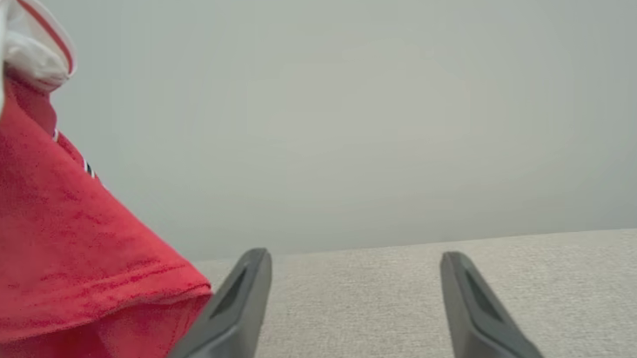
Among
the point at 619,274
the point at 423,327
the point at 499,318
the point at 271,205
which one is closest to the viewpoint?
the point at 499,318

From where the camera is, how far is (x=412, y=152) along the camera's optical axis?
60.7cm

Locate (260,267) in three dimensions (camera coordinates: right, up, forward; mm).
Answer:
(-14, -21, 100)

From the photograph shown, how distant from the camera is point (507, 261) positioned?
1.256 ft

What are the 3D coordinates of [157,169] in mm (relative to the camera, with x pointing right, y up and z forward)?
(-249, 14, 679)

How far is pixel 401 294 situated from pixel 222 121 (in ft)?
1.29

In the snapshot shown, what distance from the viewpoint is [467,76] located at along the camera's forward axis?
561 mm

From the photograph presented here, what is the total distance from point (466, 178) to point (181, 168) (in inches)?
16.84

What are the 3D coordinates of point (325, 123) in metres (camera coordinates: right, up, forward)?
(0.011, 0.077, 0.611)

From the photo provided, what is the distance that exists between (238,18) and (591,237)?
491mm

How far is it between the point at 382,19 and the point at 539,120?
0.25 meters

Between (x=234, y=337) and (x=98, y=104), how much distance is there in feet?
2.18

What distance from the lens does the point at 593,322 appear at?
0.941 ft

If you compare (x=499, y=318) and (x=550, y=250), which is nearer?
(x=499, y=318)

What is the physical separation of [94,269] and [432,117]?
1.596 feet

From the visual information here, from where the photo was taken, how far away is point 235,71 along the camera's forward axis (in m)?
0.60

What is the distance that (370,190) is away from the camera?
2.090ft

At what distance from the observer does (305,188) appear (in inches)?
25.68

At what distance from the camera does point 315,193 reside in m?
0.65

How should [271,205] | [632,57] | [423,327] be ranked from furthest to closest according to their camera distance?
1. [271,205]
2. [632,57]
3. [423,327]

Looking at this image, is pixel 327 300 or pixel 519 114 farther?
pixel 519 114

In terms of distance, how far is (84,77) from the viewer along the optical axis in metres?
0.64

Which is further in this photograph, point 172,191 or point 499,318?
point 172,191
